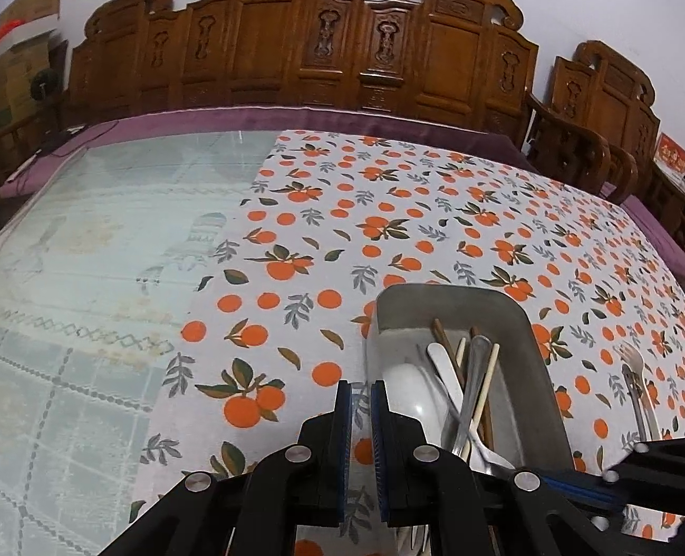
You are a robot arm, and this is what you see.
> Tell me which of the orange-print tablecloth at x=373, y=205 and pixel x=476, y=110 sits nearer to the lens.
The orange-print tablecloth at x=373, y=205
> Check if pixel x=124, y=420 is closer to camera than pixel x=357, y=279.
Yes
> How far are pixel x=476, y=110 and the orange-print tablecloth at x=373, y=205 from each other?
38.8 in
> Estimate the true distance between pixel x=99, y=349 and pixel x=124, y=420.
3.1 in
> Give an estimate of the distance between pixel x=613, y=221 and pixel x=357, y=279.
24.8 in
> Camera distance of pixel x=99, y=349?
9.0 in
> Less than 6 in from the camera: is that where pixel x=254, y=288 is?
No
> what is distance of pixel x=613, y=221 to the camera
20.6 in
